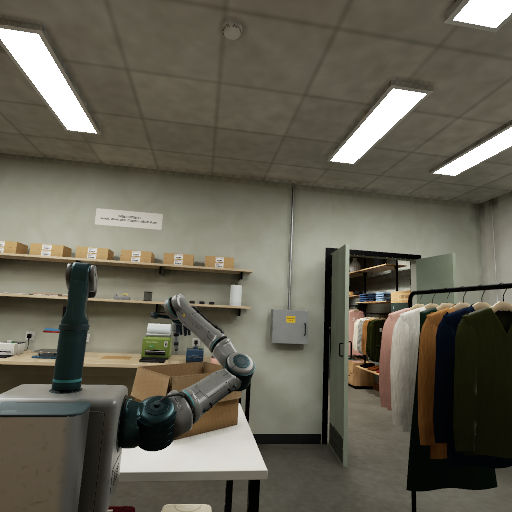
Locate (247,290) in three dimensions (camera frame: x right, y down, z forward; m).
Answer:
(-0.095, 0.385, 3.910)

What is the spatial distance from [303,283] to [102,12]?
9.902 ft

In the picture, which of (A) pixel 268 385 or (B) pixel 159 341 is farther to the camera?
(A) pixel 268 385

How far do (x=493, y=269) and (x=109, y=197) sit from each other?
456.3 cm

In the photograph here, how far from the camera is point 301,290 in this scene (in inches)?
157.71

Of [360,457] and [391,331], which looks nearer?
[391,331]

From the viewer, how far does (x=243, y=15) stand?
6.026 ft

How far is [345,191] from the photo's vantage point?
427.5 cm

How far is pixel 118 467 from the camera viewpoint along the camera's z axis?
2.740 ft

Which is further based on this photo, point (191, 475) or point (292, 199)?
point (292, 199)

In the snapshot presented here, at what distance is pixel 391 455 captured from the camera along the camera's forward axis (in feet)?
11.694

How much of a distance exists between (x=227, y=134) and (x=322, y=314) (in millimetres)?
2210

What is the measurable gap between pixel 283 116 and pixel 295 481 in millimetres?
2975

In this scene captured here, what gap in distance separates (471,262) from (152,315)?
4397mm

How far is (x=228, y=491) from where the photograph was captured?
1843mm

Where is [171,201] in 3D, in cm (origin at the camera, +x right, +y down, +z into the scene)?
(-94.8, -61.1, 392.7)

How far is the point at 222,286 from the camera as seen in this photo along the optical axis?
12.711ft

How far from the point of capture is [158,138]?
10.582 ft

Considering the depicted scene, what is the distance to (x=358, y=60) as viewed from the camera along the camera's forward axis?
211.6cm

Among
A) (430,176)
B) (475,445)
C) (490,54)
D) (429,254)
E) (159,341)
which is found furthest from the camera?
(429,254)

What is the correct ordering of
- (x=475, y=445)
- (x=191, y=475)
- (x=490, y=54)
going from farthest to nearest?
(x=490, y=54) → (x=475, y=445) → (x=191, y=475)

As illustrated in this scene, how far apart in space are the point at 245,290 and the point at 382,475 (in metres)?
2.146

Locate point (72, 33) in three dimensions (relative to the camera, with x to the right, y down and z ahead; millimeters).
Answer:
(-1058, -1283, 2020)
